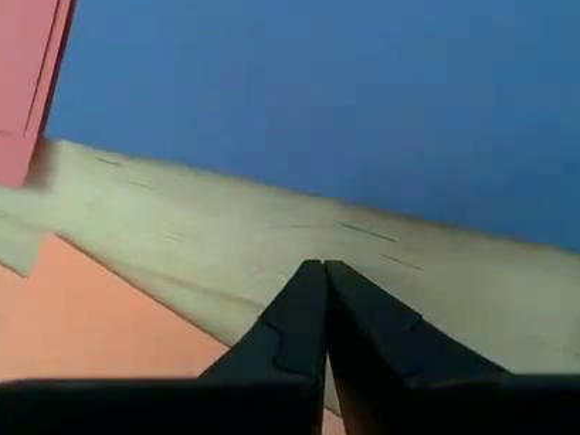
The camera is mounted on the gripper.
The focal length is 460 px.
What depth does the camera see the surface at [48, 342] at in mm? Leave out the unit.

136

How far from the camera would you say the surface at [56, 248] is in mm? Leave out the unit.

136

closest to cam between the surface at [555, 2] and the surface at [414, 336]?

surface at [414, 336]

distance camera the surface at [573, 63]
Answer in mm. Leave out the unit.

104

The surface at [272, 313] vs the surface at [328, 396], which is nearer the lens?

surface at [272, 313]

Based on this photo, what's the distance between the surface at [328, 396] and the surface at [573, 63] in mm? Leave out the unit.

98

Could you tell me how far apart the surface at [414, 336] and the surface at [48, 342] really are in mm? Leave out the unit.

114

Estimate, in the real 3D scene, the distance from the surface at [56, 248] to the surface at [272, 313]. Answer in mm. Leave out the unit.

89

